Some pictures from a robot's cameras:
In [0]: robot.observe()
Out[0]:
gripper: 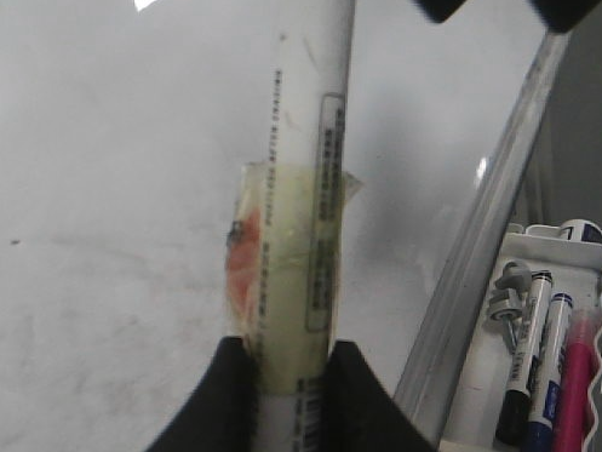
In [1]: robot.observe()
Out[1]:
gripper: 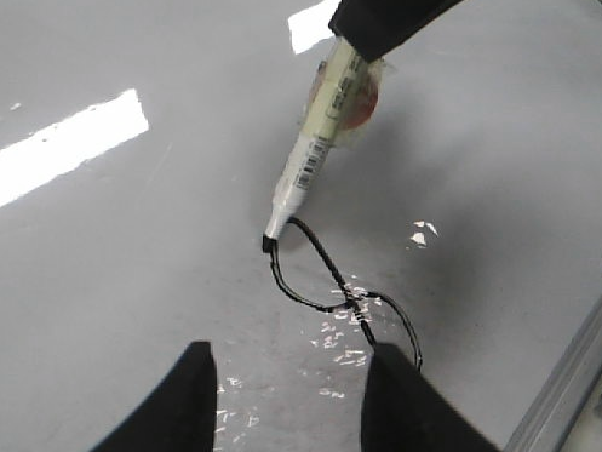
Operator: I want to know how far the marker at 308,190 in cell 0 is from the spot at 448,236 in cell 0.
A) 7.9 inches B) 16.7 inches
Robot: A
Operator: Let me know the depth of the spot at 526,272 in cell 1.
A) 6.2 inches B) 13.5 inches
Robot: B
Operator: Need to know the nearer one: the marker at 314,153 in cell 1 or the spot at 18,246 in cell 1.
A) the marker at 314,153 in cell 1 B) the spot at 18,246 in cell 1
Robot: B
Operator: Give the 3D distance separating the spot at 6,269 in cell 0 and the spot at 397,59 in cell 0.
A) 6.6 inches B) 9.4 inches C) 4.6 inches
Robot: B
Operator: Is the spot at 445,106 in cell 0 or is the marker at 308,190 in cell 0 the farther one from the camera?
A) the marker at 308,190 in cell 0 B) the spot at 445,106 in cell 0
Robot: B
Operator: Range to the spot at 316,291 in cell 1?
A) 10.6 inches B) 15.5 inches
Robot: A
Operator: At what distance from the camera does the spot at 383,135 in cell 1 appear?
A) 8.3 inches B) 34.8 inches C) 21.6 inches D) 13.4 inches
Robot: D
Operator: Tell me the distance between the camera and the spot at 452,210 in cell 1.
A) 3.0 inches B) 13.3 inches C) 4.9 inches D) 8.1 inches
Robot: B
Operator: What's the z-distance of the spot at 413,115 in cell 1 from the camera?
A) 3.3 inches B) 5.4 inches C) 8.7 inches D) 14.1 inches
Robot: D
